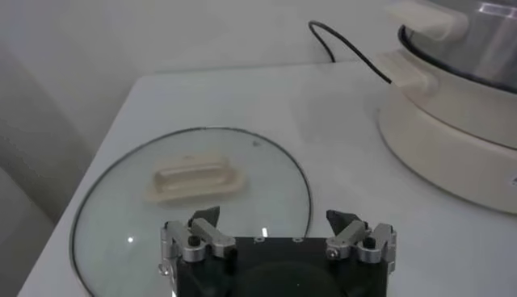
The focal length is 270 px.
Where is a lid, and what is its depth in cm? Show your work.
Pixel: (264, 203)
Edge pixels: (71, 258), (293, 159)
Span in pixels = √((293 − 71)² + (258 − 159)²) = 243 px
Actual span ≈ 28.7 cm
Distance from the camera = focal length × actual span / span in pixels = 270 × 28.7 / 243 = 31.9 cm
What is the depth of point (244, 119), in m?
0.47
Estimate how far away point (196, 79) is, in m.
0.59
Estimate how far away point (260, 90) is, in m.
0.54
